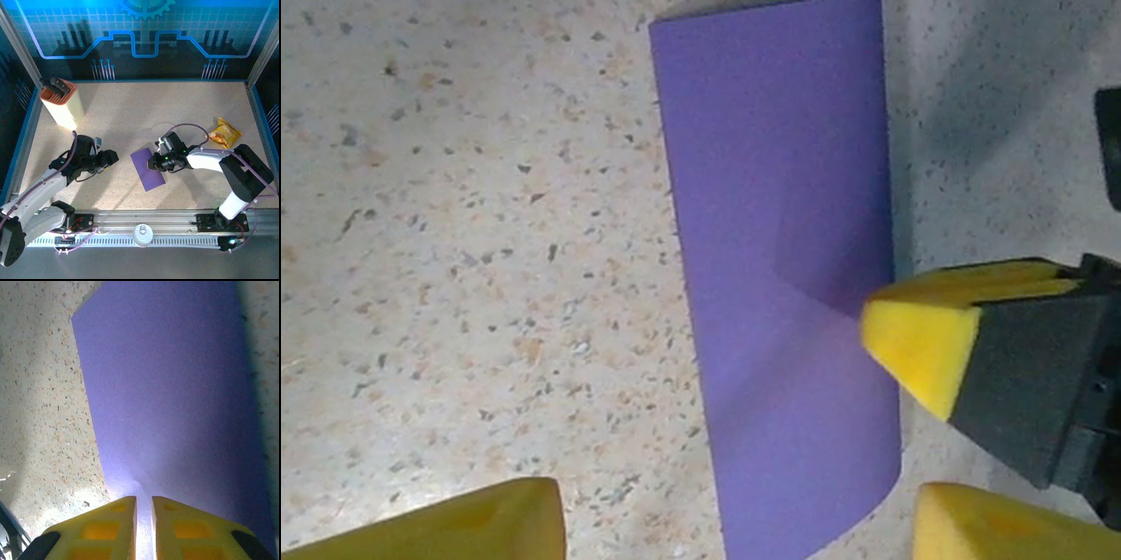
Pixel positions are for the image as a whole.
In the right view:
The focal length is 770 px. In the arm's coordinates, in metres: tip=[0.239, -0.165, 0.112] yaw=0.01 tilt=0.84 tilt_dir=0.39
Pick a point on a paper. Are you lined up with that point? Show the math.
Paper: at (786, 280)
Where the gripper would land if lowered straight down: (393, 335)
Offset right in the image ≈ 0.126 m
Offset up in the image ≈ -0.010 m (as if seen from straight overhead; perspective puts the point's pixel above the landing spot)
Image right, in the arm's axes = (cos(yaw), sin(yaw)) = (cos(0.01), sin(0.01)) = (1.000, 0.010)
Image up, in the arm's axes = (-sin(yaw), cos(yaw)) = (-0.010, 1.000)
Move = offset right × image right + offset up × image up = 0.126 × (1.000, 0.010) + (-0.010) × (-0.010, 1.000) = (0.126, -0.009) m
Target = tip + move = (0.239, -0.165) + (0.126, -0.009) = (0.365, -0.174) m
Distance to move = √(0.126² + (-0.009)²) = 0.126 m
Lined up (within 0.02 m)? 0.126 ≥ 0.02, so no
